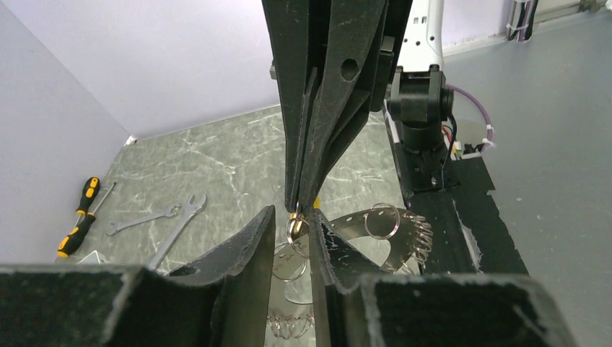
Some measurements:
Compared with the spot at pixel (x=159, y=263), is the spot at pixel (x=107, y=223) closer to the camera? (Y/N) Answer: N
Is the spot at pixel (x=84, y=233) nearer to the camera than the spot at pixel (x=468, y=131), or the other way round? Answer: spot at pixel (x=468, y=131)
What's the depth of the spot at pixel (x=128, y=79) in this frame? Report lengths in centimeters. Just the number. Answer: 77.0
